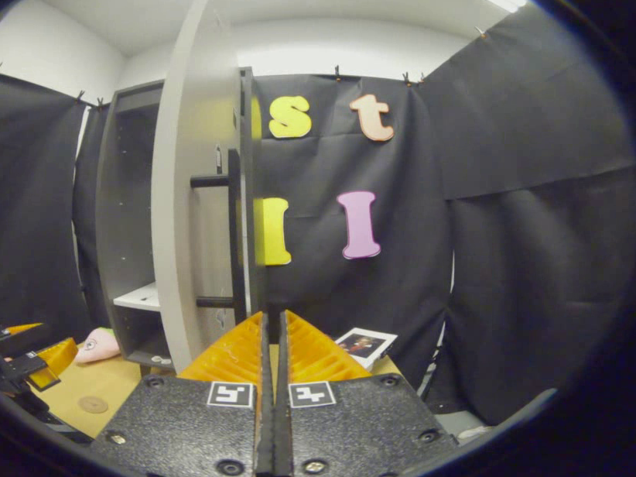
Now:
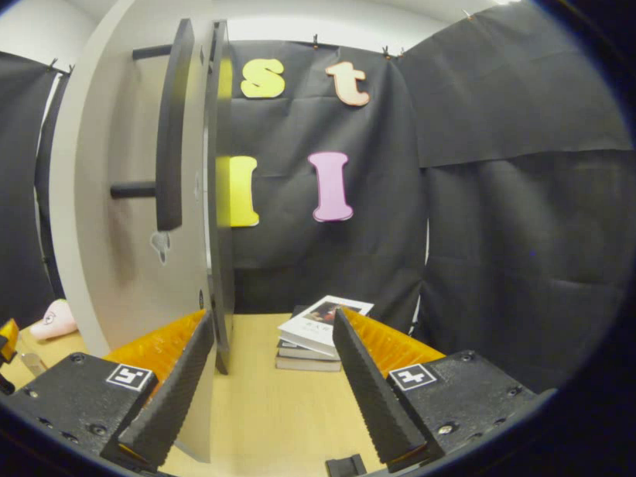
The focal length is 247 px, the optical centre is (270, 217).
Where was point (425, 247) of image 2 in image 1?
[450, 277]
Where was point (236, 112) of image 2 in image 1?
[266, 153]
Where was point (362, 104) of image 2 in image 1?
[387, 139]
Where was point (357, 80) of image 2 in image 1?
[381, 114]
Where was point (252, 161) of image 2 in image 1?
[284, 202]
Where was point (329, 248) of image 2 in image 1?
[359, 283]
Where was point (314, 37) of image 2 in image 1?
[336, 69]
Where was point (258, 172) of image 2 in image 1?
[290, 213]
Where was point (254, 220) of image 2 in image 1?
[286, 259]
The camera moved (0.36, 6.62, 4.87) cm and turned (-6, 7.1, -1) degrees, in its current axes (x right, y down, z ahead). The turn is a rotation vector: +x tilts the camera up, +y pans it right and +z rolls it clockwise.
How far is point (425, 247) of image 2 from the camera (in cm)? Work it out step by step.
In image 1: (450, 277)
Lens distortion: too large to triangulate
Estimated depth ≈ 88.8 cm
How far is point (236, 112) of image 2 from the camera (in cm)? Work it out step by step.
In image 1: (266, 153)
Lens distortion: too large to triangulate
Estimated depth ≈ 84.7 cm
